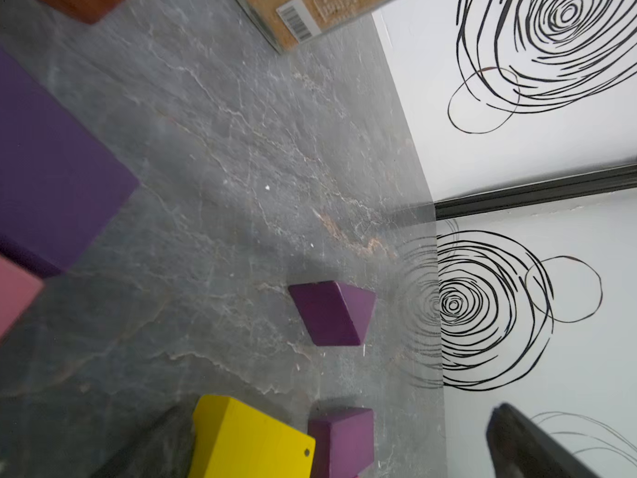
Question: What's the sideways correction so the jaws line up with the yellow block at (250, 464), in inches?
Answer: Just about 1.2 inches left.

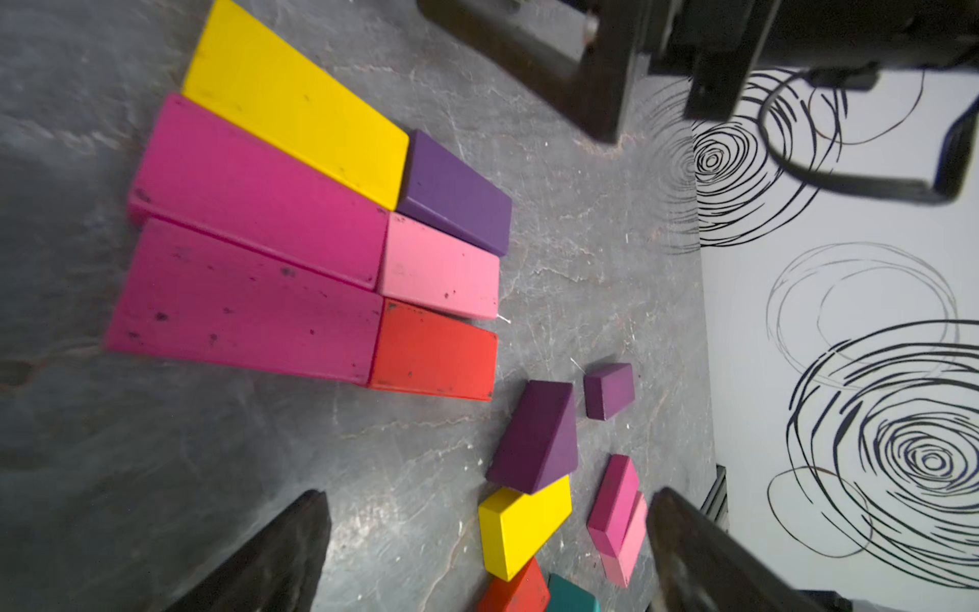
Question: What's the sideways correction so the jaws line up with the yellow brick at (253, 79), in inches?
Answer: Just about 2.5 inches left.

